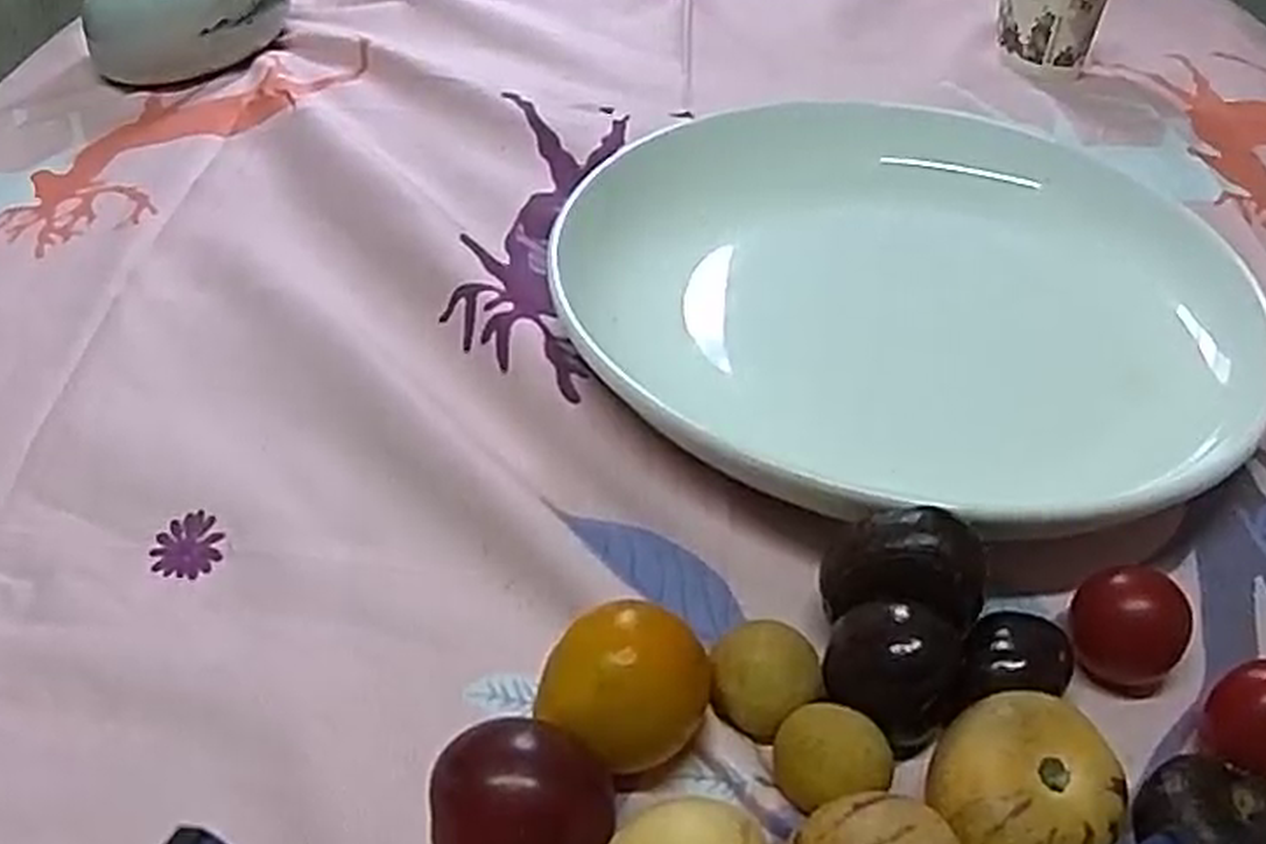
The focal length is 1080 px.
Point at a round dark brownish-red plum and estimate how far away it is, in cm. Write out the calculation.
Location: (517, 802)
Opposite edges: (429, 813), (615, 813)
Apparent span = 615 - 429 = 186 px
Real span: about 3.8 cm
Depth = focal length * real span / apparent span = 1080 * 3.8 / 186 = 22.1 cm
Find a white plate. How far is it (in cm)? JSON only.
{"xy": [867, 303], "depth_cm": 37.9}
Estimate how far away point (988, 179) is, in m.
0.432
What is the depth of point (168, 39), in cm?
54.3
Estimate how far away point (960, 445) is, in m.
0.327
